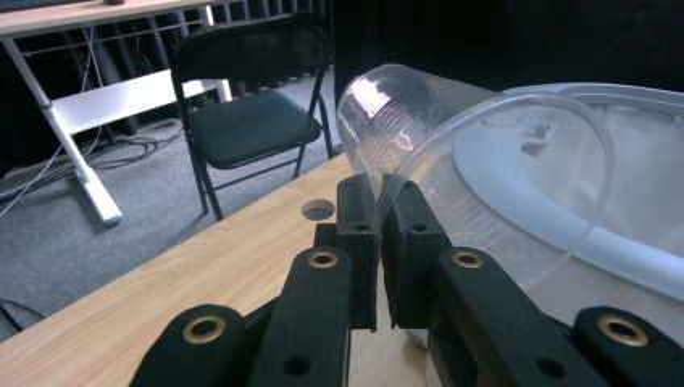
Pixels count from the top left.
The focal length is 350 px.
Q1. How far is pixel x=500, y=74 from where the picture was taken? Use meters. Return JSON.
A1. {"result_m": 1.253}

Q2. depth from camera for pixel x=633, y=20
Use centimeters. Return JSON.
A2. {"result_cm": 94.9}

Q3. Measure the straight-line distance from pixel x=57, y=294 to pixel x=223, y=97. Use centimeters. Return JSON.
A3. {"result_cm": 114.9}

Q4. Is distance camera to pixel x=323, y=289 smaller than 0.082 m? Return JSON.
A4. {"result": true}

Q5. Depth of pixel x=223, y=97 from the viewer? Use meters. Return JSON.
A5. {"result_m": 1.858}

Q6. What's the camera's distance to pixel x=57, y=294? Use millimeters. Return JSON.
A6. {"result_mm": 1143}

